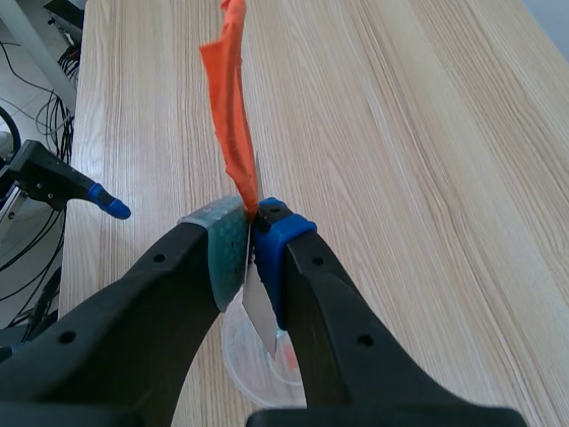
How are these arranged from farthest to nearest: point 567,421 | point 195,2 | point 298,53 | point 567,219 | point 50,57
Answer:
1. point 50,57
2. point 195,2
3. point 298,53
4. point 567,219
5. point 567,421

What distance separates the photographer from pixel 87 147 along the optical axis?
0.457 meters

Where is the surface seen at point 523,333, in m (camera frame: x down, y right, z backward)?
(0.104, 0.206, -0.339)

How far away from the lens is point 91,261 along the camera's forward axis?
15.46 inches

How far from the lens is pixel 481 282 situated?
0.362 meters

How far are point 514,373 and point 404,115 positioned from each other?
28.3 cm

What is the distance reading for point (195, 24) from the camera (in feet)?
1.785

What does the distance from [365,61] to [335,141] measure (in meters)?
0.132

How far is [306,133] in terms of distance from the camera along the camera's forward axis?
451mm

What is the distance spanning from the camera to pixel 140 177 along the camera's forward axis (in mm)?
435

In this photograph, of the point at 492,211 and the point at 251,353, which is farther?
the point at 492,211

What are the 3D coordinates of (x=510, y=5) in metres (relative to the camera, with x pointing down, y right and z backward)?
(-0.288, 0.313, -0.532)

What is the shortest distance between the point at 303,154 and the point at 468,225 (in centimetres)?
18.5

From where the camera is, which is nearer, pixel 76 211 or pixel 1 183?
pixel 1 183

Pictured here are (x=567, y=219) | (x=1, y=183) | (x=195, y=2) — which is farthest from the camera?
(x=195, y=2)

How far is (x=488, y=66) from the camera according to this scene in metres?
0.483

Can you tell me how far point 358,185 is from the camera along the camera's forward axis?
416mm

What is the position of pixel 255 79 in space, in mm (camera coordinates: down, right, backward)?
(-167, -36, -492)

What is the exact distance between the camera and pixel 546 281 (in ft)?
1.178

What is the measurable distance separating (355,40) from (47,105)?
1209mm

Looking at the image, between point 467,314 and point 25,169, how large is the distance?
0.381m

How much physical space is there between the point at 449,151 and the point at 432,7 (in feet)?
0.805

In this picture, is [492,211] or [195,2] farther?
[195,2]
